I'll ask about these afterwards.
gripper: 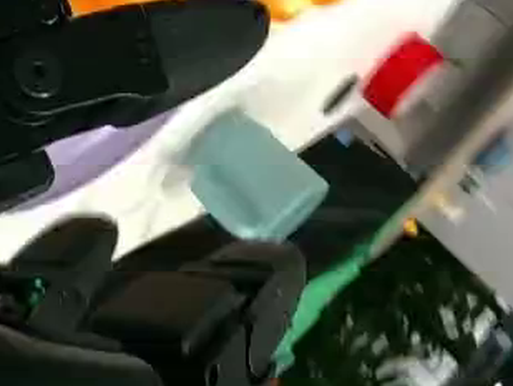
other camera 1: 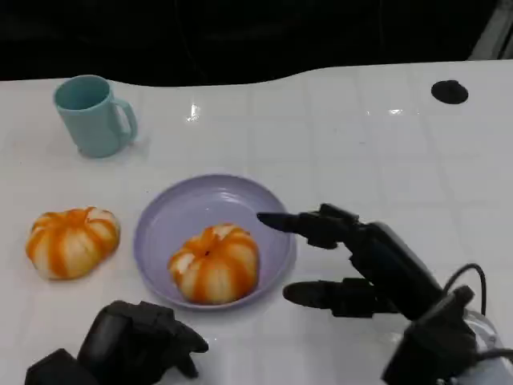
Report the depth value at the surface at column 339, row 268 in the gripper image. 112.6 cm
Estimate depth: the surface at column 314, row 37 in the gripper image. 56.3 cm
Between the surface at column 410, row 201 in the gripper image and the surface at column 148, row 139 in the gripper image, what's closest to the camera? the surface at column 148, row 139 in the gripper image
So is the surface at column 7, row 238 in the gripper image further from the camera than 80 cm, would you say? nope
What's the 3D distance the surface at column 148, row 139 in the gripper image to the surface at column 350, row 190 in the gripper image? 74.8 cm
